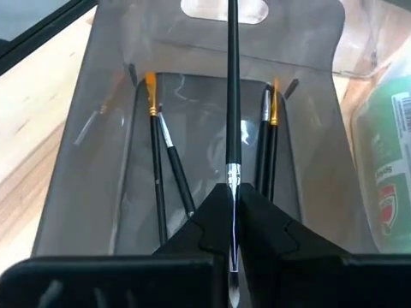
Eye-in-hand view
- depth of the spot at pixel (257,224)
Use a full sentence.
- The camera sees the spot at pixel (257,224) at a depth of 74 mm.
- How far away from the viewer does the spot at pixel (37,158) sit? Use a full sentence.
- The picture puts the spot at pixel (37,158) at a depth of 186 mm.
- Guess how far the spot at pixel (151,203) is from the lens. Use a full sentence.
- The spot at pixel (151,203) is at a depth of 180 mm.
